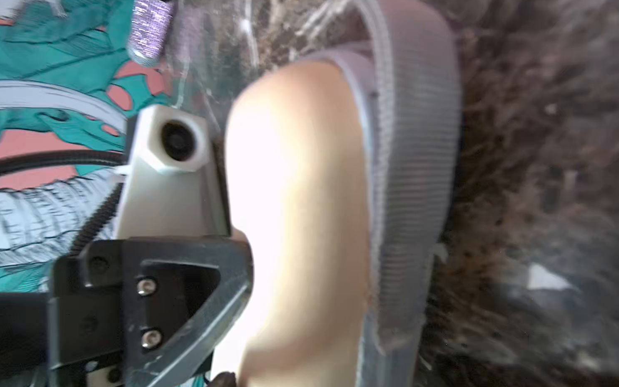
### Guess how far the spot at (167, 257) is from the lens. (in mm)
120mm, roughly.

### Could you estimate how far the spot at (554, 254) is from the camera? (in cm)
Its depth is about 5.8cm.

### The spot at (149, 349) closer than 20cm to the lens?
Yes

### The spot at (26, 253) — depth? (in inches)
Close to 20.4in.

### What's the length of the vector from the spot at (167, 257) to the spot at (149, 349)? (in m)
About 0.038m apart.

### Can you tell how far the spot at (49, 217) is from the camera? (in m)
Maybe 0.533m.

